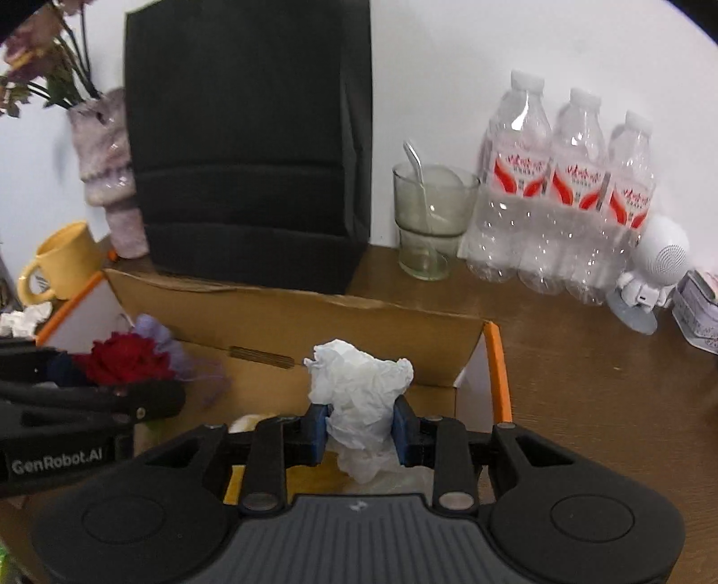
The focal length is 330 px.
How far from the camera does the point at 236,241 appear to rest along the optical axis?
0.313m

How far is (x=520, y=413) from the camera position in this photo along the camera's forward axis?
0.741ft

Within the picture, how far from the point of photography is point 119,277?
236 millimetres

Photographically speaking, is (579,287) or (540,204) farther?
(579,287)

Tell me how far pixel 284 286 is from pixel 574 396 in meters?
0.293

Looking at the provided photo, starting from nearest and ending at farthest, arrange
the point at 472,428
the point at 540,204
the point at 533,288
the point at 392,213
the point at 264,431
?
the point at 264,431 → the point at 472,428 → the point at 540,204 → the point at 533,288 → the point at 392,213

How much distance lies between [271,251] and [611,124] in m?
0.383

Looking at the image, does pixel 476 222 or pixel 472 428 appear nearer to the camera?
pixel 472 428

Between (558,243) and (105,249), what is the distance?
60.6 centimetres

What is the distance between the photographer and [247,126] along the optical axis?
234mm

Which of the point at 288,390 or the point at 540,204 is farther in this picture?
the point at 540,204

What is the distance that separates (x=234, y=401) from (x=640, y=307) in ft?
1.459

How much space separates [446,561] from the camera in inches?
1.60

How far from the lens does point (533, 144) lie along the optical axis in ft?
0.792

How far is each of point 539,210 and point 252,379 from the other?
299 millimetres

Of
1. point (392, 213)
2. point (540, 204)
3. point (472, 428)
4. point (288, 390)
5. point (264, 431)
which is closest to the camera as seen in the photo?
point (264, 431)

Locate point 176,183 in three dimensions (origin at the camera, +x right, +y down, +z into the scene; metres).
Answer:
(-0.188, -0.144, 0.283)

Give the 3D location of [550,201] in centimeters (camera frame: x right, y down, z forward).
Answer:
(18.2, -11.6, 26.6)

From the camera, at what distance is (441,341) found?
21.0 centimetres

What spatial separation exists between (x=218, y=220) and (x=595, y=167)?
0.373m

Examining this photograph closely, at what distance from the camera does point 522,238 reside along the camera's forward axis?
0.308m

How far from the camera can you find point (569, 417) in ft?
0.719

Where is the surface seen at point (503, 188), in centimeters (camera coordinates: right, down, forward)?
(13.2, -12.5, 27.1)
